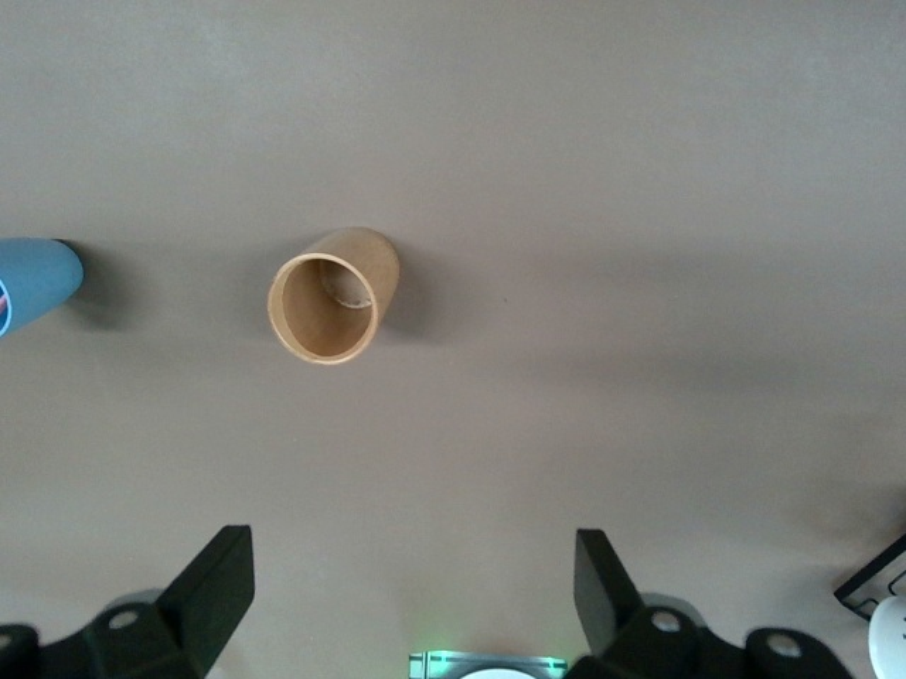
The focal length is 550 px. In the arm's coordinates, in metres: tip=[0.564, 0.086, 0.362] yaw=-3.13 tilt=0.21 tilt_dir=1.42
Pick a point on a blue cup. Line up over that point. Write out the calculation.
Blue cup: at (34, 283)
Where the gripper would land: (453, 280)
Offset right in the image: about -0.338 m
Offset up in the image: about 0.017 m
Image right, in the arm's axes = (cos(yaw), sin(yaw)) = (cos(-3.13), sin(-3.13)) = (-1.000, -0.012)
Image up, in the arm's axes = (-sin(yaw), cos(yaw)) = (0.012, -1.000)
Move = offset right * image right + offset up * image up = -0.338 * (-1.000, -0.012) + 0.017 * (0.012, -1.000) = (0.338, -0.013) m
New position = tip + move = (0.564, 0.086) + (0.338, -0.013) = (0.902, 0.073) m
Length of the move = sqrt(0.338^2 + (-0.013)^2) = 0.338 m
Lined up to begin with (within 0.02 m)? 0.338 >= 0.02, so no
